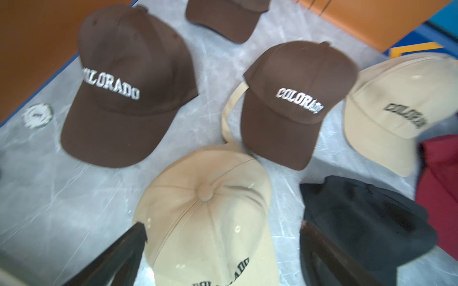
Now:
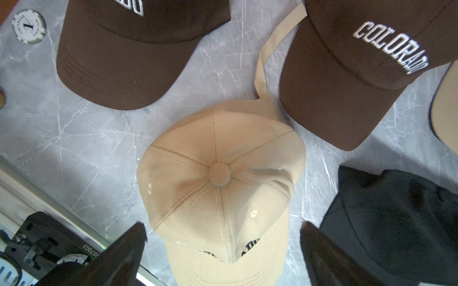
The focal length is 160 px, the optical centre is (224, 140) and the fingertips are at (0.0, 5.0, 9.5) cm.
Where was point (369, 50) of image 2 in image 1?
[287, 103]
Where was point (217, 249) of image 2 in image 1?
[212, 266]
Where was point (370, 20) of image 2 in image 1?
[283, 87]
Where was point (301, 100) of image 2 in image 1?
[257, 139]
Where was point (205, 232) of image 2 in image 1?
[199, 241]
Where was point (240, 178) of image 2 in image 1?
[220, 192]
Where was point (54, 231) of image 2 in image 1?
out of view
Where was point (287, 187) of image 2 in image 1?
[260, 203]
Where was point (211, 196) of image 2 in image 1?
[201, 209]
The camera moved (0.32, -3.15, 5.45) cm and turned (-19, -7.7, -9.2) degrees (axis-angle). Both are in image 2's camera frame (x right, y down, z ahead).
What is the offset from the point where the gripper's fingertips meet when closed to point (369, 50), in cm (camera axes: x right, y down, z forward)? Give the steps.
Match in image 1: (287, 103)
Lens distortion: small, but non-square pixels can throw off triangulation
Depth ≈ 17.5 cm
Right of the camera ≈ 16.0 cm
Down from the camera ≈ -9.2 cm
From the fingertips = (right, down, depth) − fingertips = (16.0, -9.2, 17.5) − (0.0, 5.0, 9.5) = (16.0, -14.2, 8.0) cm
If I closed now, would that point be between the fingertips? no
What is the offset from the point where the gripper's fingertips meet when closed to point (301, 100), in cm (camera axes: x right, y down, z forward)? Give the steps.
Match in image 1: (257, 139)
Lens distortion: small
Without the rotation = (257, 139) rotated by (19, 7.7, 9.2) degrees = (287, 91)
Disparity in x = 287 − 301 = -14 px
Pixels from centre = 287 − 224 = 63 px
Depth = (focal length × move right − pixels from centre × move ahead) ÷ disparity = (160 × 0.32 − 63 × 5.45) ÷ (-14) = (51.2 − 343.35) ÷ (-14) = -292.15 ÷ (-14) = 20.9 cm
Right of the camera ≈ 10.1 cm
Down from the camera ≈ -4.9 cm
From the fingertips = (right, down, depth) − fingertips = (10.1, -4.9, 20.9) − (0.0, 5.0, 9.5) = (10.1, -9.9, 11.4) cm
If I closed now, would that point be between the fingertips? no
